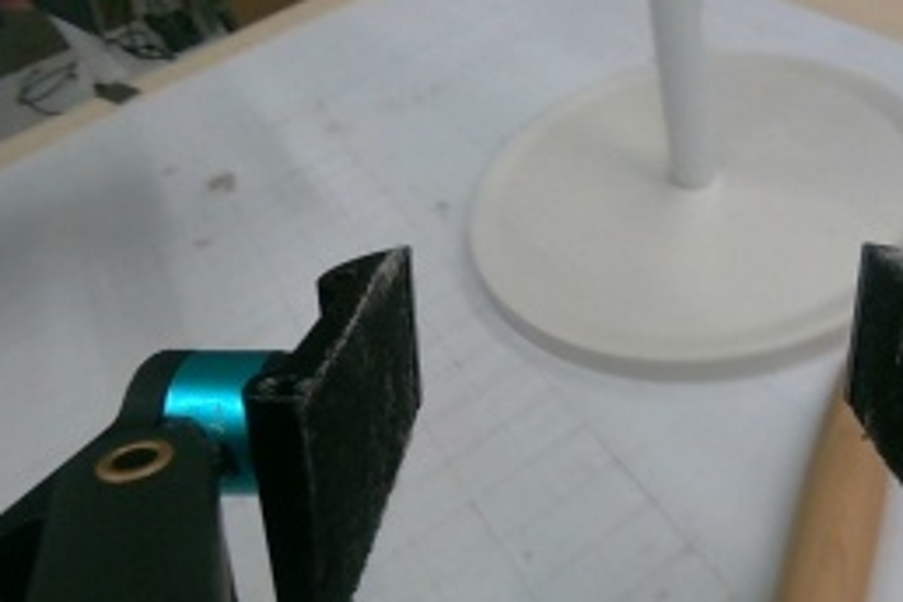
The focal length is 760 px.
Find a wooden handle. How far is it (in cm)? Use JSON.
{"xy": [831, 551], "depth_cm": 20.3}
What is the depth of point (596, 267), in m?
0.31
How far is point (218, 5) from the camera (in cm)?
218.0
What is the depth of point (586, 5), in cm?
51.0
